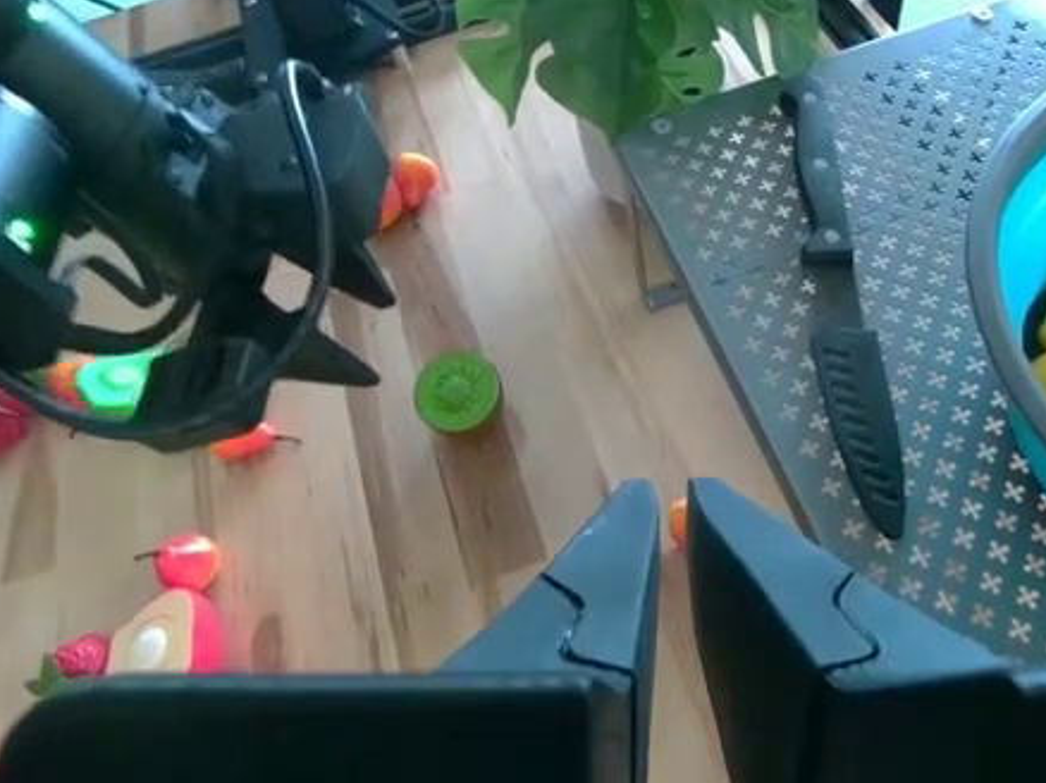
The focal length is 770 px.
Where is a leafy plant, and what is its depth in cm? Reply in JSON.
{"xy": [626, 5], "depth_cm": 33.0}
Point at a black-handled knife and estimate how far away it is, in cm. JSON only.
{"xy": [844, 344], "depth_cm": 29.0}
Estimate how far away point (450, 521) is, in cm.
42.3
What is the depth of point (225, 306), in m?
0.31
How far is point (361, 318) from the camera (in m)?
0.50
